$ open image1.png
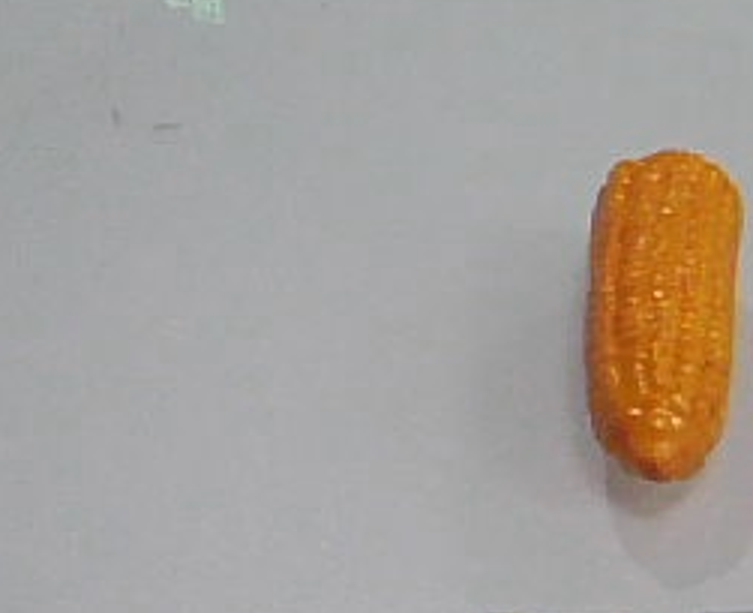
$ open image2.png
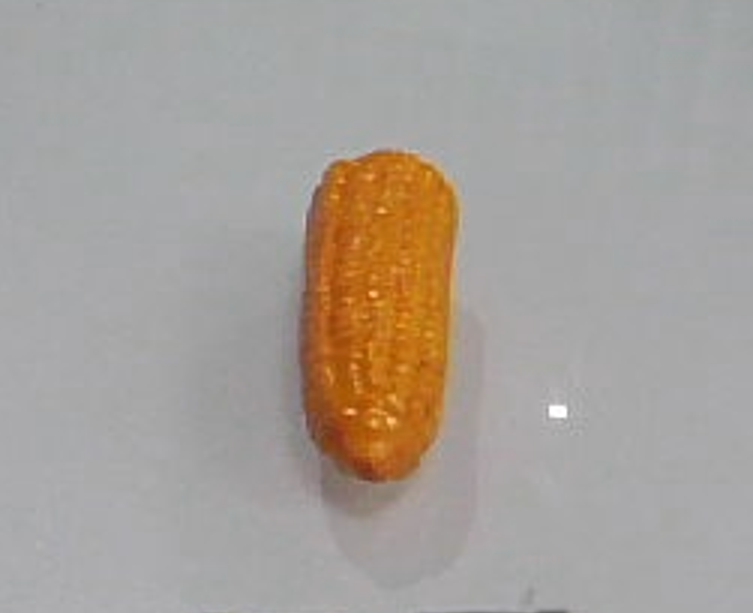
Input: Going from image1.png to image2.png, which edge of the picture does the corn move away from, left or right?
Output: right
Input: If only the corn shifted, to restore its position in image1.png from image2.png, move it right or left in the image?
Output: right
